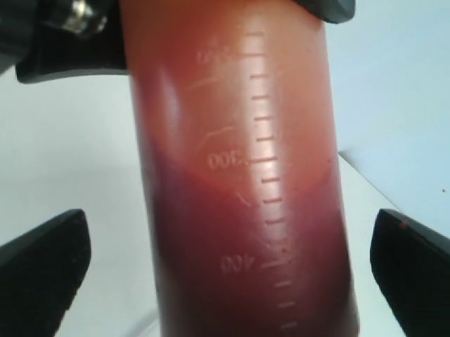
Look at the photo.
Q: Please report the distance between the lens and the bottle located at <230, 82>. In centimetres, please. Return JSON.
A: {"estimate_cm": 7.8}
